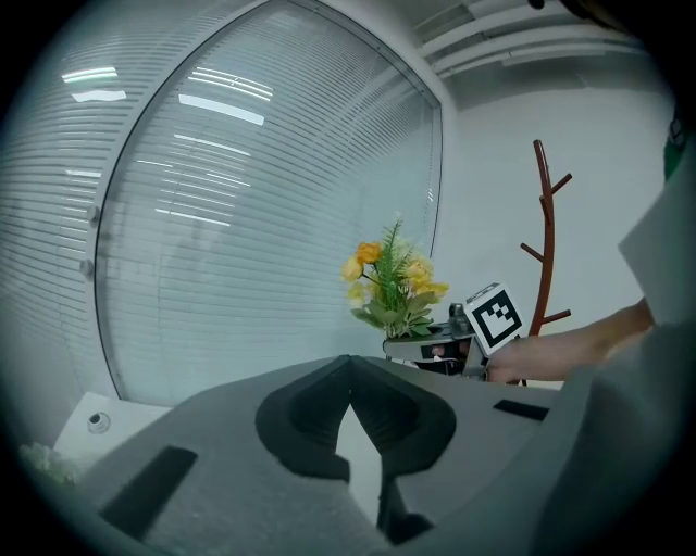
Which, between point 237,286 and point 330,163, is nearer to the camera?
point 237,286

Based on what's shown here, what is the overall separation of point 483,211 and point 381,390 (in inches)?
37.06

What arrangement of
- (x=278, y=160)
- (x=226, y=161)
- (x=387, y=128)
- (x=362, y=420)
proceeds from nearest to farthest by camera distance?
(x=362, y=420)
(x=226, y=161)
(x=278, y=160)
(x=387, y=128)

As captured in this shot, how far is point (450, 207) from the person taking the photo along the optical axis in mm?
726

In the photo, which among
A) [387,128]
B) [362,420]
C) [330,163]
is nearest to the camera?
[362,420]

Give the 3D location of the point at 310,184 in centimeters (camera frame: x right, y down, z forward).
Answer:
(-9.8, -24.1, 38.8)

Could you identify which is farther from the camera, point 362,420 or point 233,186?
point 233,186

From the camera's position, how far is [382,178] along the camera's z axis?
52.4 centimetres

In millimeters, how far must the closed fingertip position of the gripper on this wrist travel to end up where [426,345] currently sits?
135

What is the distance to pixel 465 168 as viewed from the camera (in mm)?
689

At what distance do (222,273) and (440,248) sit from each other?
0.86 m

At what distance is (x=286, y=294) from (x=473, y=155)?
1.17 meters

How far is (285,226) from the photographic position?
0.37 meters

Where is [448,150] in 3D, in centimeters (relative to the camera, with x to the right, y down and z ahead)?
(58.3, -73.5, 72.4)

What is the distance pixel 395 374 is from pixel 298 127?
537mm

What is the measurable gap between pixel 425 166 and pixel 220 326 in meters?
1.00

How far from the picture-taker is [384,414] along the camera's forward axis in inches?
2.62

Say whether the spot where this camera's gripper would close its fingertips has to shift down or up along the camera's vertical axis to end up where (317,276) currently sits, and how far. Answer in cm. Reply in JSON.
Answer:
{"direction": "up", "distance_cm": 5.4}

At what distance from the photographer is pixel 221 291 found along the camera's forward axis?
12.17 inches

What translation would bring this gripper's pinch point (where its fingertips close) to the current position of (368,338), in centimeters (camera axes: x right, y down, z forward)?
(6.9, 18.4, 49.3)

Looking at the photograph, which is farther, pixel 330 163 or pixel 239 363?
pixel 330 163

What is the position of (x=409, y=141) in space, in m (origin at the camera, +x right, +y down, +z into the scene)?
(0.271, -0.597, 0.579)

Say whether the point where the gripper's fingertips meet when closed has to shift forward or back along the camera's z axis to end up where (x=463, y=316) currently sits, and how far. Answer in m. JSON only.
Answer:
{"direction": "forward", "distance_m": 0.082}

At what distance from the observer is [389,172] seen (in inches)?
21.25

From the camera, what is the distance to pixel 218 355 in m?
0.31

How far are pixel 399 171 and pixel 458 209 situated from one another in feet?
1.28

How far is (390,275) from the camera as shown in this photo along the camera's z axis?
0.836ft
